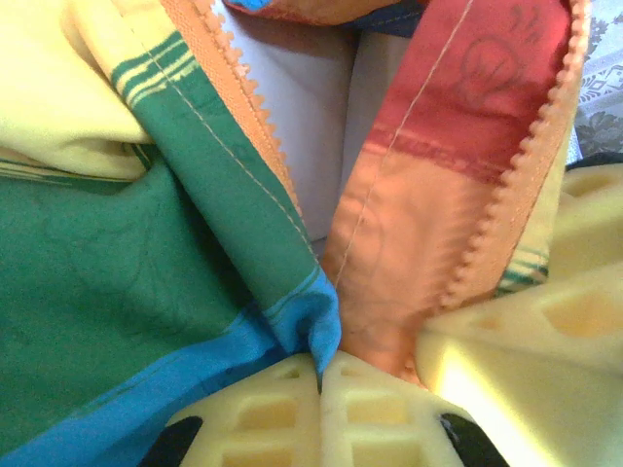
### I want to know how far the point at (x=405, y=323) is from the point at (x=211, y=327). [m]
Roughly 0.042 m in a straight line.

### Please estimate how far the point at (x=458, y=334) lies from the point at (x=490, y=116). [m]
About 0.042 m apart.

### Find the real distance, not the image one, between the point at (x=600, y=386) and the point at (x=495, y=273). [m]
0.027 m

